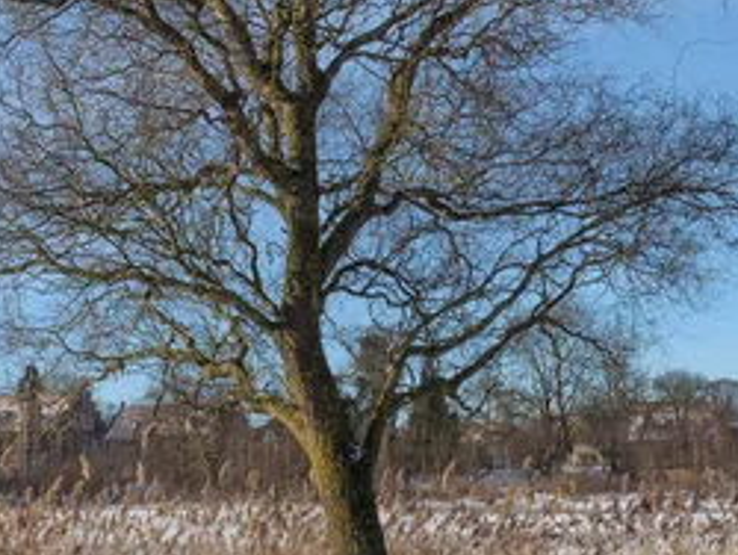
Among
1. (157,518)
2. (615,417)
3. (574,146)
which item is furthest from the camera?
(157,518)

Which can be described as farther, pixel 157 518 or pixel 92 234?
pixel 157 518

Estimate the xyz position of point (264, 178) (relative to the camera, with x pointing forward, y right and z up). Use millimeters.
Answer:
(6696, -451, 428)

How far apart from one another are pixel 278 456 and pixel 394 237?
3505 millimetres

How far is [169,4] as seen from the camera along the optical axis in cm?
670

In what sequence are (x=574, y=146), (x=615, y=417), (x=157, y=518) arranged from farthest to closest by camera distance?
(x=157, y=518), (x=615, y=417), (x=574, y=146)

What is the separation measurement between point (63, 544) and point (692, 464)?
5407 millimetres

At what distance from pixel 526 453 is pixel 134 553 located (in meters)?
2.29

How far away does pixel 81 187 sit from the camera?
6476 mm

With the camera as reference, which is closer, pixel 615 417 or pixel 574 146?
pixel 574 146

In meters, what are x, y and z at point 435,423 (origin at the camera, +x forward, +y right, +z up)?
(7.77, 0.33, -0.72)

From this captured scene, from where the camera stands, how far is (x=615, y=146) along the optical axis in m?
6.48

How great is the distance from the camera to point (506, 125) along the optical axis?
6.48 metres

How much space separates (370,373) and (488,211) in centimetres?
98

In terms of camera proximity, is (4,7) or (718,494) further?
(718,494)

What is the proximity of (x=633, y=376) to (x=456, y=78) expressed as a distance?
1.69 meters

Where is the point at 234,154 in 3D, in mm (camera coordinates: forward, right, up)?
(6670, -576, 528)

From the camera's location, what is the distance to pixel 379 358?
6981 millimetres

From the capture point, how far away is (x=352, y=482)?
6603 mm

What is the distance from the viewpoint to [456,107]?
256 inches

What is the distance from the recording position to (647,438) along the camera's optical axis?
1036 cm

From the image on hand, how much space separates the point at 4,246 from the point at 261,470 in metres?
3.63

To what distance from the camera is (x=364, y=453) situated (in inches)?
263
